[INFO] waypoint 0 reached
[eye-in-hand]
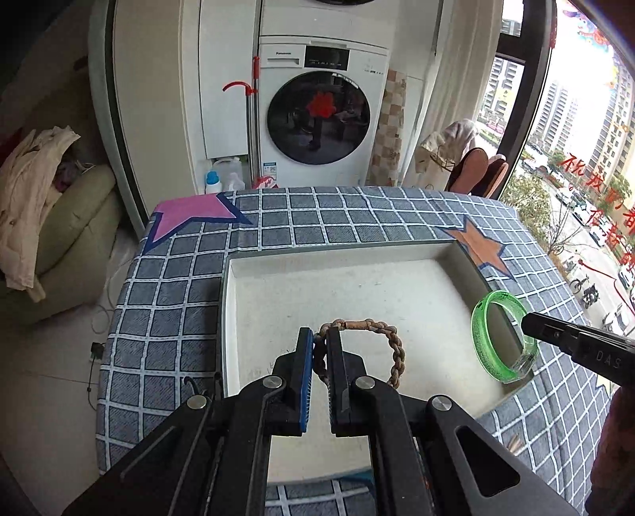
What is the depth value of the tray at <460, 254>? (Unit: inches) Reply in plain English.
That's 11.3 inches.
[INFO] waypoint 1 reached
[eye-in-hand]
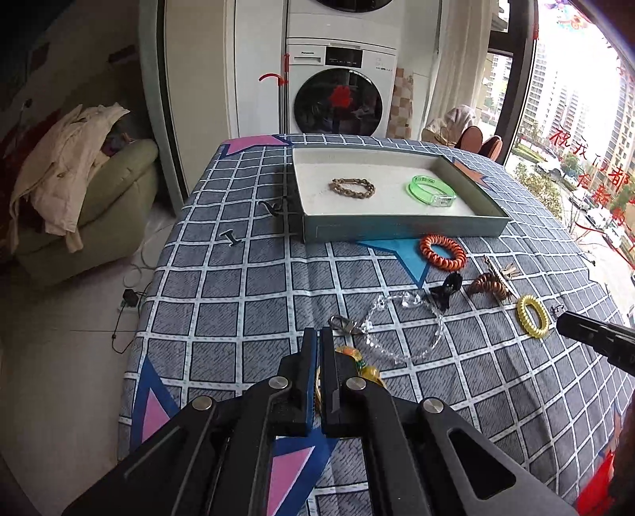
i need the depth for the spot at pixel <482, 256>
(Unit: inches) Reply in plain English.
About 10.1 inches.
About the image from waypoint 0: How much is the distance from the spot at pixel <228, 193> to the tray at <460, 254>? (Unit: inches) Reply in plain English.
Looks like 14.2 inches.
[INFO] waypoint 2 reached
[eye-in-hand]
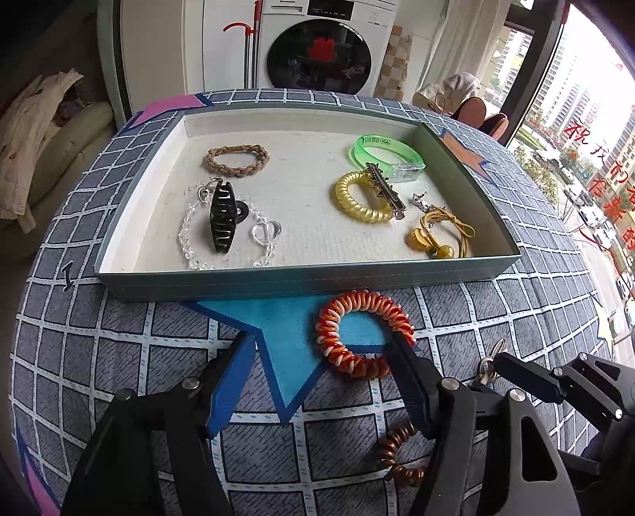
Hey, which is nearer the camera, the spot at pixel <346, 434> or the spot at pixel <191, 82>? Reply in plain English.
I'd say the spot at pixel <346, 434>.
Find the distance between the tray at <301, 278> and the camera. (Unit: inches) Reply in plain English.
Somewhere near 4.7 inches.
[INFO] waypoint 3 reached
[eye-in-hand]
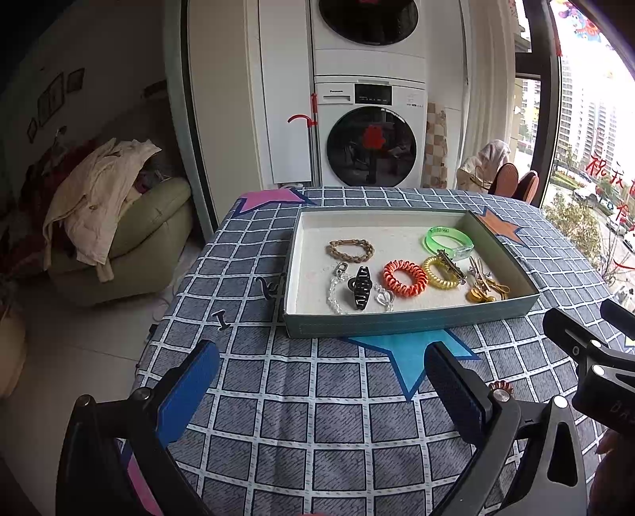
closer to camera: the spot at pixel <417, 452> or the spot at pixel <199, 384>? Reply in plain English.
It's the spot at pixel <199, 384>.
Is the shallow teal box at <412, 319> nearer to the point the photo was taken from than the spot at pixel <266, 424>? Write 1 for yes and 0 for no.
0
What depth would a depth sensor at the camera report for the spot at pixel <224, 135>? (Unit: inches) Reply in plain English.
33.9 inches, roughly.
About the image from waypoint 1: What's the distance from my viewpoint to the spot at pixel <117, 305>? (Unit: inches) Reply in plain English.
Estimated at 30.4 inches.
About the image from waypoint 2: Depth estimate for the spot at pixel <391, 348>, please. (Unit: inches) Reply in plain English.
Depth: 4.3 inches.
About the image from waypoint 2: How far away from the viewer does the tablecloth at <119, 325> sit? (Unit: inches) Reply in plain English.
4.4 inches, roughly.
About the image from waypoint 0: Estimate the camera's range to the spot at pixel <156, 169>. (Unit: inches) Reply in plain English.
28.4 inches or so.
